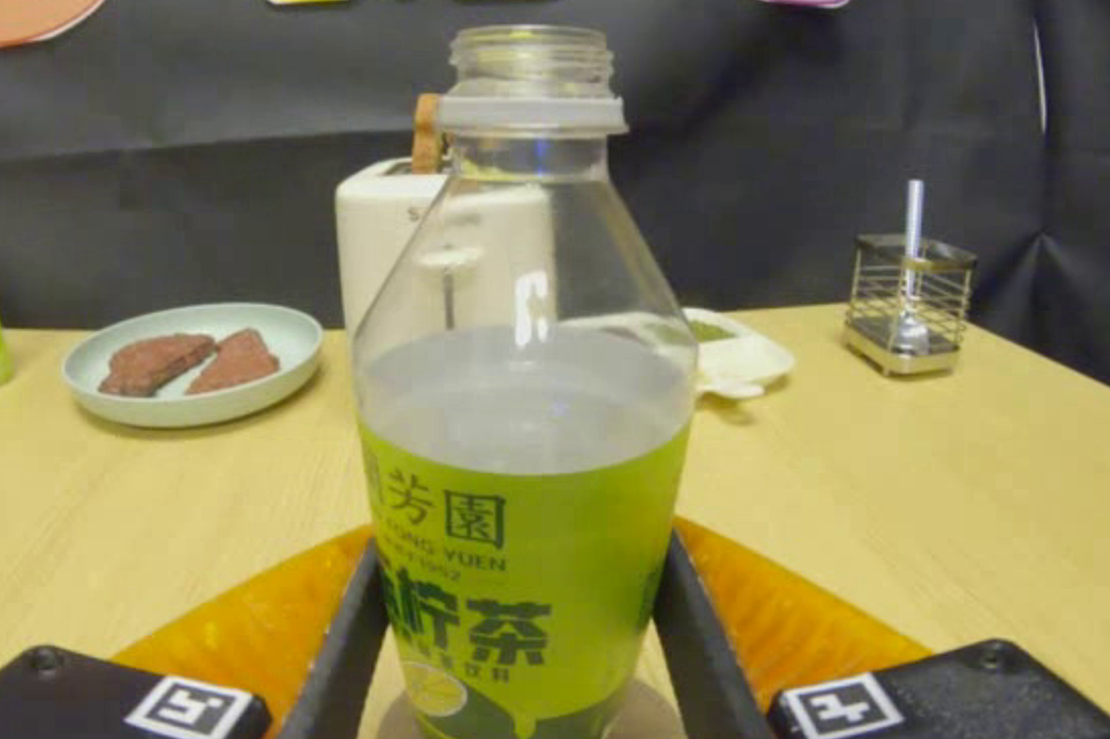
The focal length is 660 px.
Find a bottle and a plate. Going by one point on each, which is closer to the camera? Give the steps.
Bottle: pixel (522, 336), depth ≈ 9.6 cm
Plate: pixel (171, 411), depth ≈ 33.8 cm
Compare the depths: 9.6 < 33.8
Closer: bottle
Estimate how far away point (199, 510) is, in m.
0.27
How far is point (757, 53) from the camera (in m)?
0.66
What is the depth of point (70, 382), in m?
0.35
